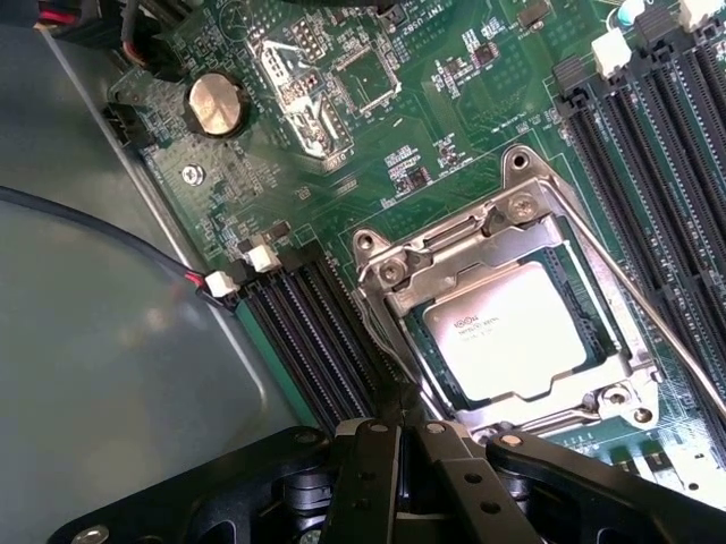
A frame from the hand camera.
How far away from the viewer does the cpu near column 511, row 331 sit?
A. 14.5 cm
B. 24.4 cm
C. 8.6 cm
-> A. 14.5 cm
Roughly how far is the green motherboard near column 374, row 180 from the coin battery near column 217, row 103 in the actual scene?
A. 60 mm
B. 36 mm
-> A. 60 mm
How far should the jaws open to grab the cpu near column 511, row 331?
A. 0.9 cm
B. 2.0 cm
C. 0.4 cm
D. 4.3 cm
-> D. 4.3 cm
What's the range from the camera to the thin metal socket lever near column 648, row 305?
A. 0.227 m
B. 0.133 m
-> B. 0.133 m
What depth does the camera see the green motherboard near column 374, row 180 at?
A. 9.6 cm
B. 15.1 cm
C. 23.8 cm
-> B. 15.1 cm
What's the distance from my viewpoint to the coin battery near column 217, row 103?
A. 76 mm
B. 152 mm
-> B. 152 mm
